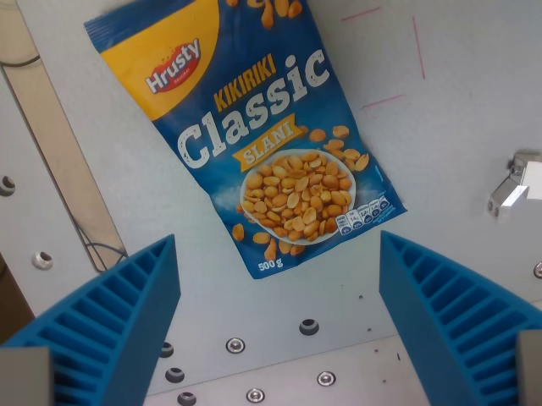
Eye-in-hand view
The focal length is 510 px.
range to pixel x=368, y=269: 45 cm
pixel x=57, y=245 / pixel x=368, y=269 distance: 27 cm
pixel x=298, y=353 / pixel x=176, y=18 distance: 31 cm
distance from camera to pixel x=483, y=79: 38 cm
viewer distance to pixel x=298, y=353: 49 cm
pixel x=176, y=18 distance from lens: 34 cm
